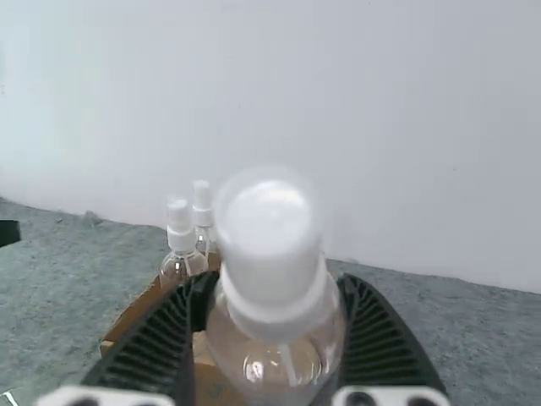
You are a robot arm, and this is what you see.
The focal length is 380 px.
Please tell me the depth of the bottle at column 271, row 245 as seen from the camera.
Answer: 3.5 inches
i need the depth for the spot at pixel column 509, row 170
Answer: 16.7 inches
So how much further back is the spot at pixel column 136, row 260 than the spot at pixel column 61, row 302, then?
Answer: 3.4 inches
